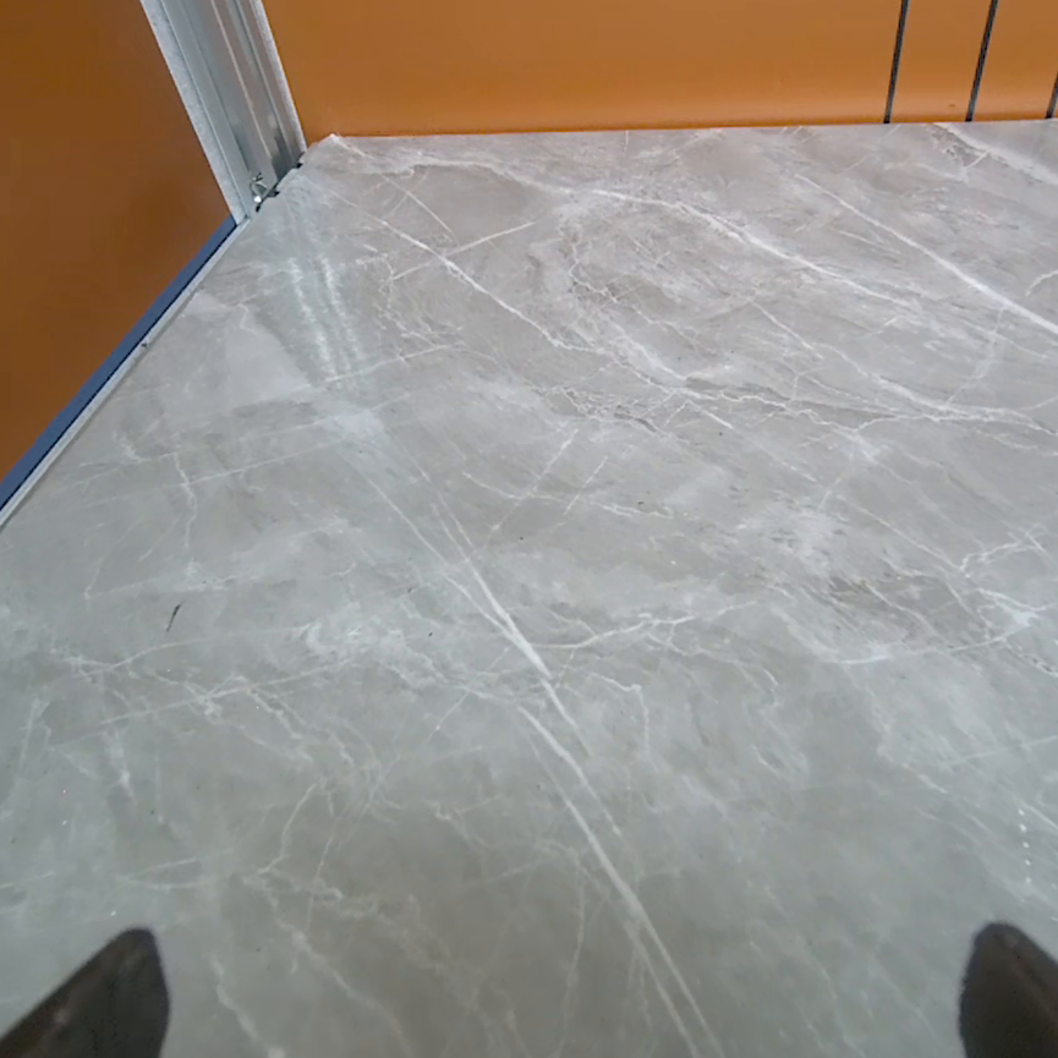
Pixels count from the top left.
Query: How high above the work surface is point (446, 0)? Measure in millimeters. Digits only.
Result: 48
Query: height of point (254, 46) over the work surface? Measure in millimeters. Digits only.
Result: 37
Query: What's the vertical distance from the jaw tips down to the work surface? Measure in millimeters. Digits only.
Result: 70
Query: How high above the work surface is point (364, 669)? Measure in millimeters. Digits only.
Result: 0
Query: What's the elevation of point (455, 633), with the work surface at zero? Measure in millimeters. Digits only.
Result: 0
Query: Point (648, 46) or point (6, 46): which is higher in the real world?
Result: point (6, 46)
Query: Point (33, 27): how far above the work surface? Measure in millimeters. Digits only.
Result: 81
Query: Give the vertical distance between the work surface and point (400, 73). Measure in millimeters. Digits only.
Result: 17
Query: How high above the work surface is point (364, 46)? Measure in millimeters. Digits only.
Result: 31
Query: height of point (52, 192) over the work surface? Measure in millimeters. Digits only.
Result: 30
